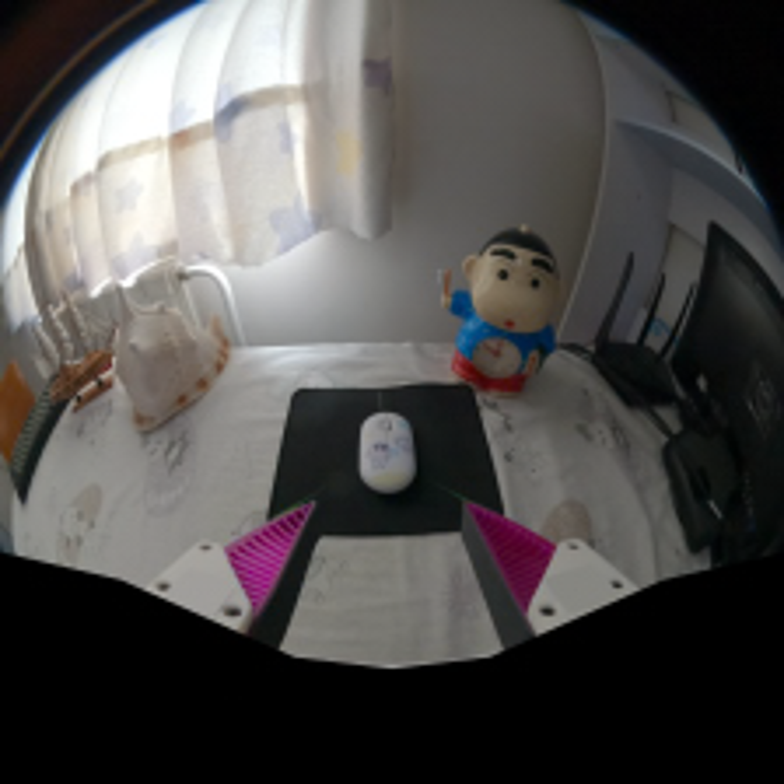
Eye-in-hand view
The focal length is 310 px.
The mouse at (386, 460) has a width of 5.6cm.
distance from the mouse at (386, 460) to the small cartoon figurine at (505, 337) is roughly 20.2cm
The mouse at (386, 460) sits 31.0cm from the camera.
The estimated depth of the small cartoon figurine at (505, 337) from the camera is 35.1cm.
